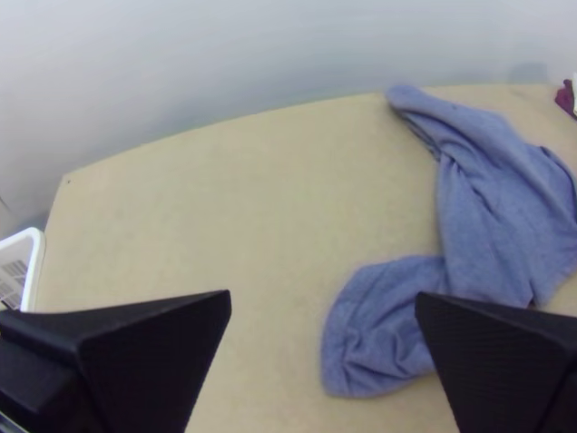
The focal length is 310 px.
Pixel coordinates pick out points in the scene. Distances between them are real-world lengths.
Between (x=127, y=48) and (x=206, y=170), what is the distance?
0.303m

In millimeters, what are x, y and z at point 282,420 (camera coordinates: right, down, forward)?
(-9, 164, 214)

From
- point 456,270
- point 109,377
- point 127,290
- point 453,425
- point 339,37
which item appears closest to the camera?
point 109,377

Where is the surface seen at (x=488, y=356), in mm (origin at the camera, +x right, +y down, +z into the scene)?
(47, 34, 58)

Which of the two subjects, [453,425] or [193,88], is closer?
[453,425]

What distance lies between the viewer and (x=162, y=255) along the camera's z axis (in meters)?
0.331

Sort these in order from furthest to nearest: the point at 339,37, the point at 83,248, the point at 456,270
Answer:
the point at 339,37, the point at 83,248, the point at 456,270

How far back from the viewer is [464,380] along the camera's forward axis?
0.068 m

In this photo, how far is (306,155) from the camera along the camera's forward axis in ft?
1.333

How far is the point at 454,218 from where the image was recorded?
0.303 m

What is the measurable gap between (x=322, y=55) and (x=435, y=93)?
0.740ft

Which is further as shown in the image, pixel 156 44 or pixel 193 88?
pixel 193 88

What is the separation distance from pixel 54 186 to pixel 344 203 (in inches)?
27.30

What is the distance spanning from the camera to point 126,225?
0.368 meters

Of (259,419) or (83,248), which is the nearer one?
(259,419)

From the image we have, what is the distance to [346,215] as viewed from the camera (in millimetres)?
337

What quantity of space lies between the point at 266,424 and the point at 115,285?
0.731 feet

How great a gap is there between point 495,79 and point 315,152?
2.044ft

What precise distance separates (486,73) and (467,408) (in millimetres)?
834

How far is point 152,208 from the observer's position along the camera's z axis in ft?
1.249

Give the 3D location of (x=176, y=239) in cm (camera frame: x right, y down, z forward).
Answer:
(-12.9, 2.5, 34.3)

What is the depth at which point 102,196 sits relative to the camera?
411 mm

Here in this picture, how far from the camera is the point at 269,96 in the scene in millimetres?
594
